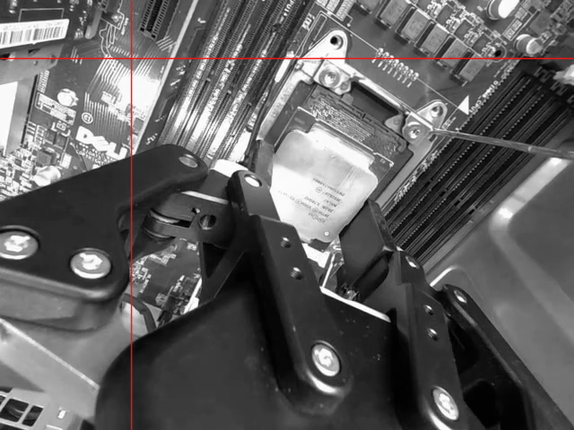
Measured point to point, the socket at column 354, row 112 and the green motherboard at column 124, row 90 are 105 millimetres apart.
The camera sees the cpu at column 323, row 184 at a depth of 148 millimetres.
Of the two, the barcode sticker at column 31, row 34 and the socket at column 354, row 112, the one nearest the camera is the barcode sticker.
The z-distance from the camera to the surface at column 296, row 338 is 64 millimetres.
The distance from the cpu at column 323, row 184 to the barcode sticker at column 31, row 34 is 110 millimetres.
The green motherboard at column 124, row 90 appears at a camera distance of 161 millimetres.
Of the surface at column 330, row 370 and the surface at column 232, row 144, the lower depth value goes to the surface at column 330, row 370.
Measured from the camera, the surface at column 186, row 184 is 102 millimetres away.
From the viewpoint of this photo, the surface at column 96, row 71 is 157 millimetres away.
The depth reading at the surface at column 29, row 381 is 60 millimetres.
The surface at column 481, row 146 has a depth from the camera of 168 millimetres.
